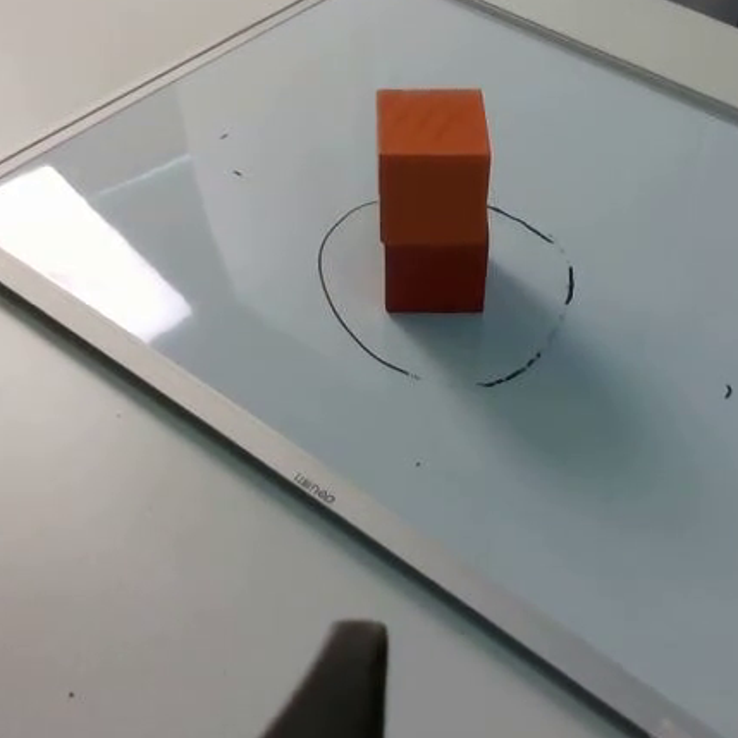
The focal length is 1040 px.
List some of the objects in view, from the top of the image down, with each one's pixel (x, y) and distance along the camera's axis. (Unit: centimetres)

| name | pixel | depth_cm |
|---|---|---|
| orange cube | [434, 145] | 45.9 |
| orange cube | [418, 279] | 51.2 |

